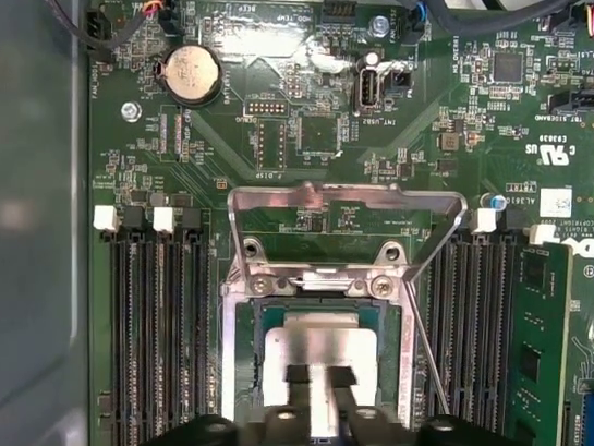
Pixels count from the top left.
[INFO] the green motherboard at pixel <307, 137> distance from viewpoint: 16.9 centimetres
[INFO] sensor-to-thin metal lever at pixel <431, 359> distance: 17.4 centimetres
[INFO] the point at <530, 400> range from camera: 15.9 centimetres
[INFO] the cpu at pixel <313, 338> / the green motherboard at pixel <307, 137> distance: 7.8 centimetres
